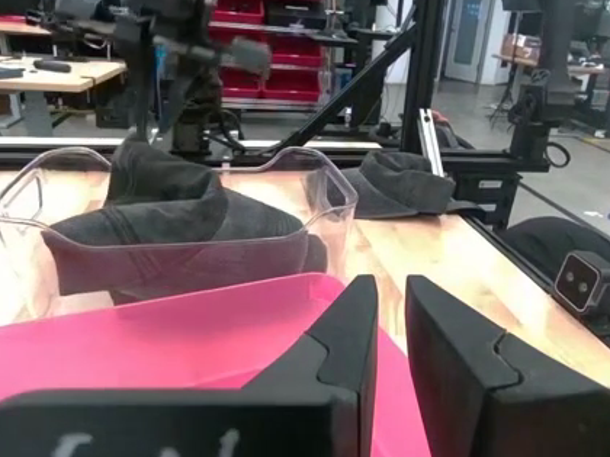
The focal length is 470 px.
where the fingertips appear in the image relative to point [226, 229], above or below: Below.
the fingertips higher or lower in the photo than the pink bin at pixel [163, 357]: Higher.
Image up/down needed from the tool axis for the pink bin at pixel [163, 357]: Down.
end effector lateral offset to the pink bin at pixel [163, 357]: Left 126 mm.
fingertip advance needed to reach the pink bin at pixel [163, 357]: 147 mm.
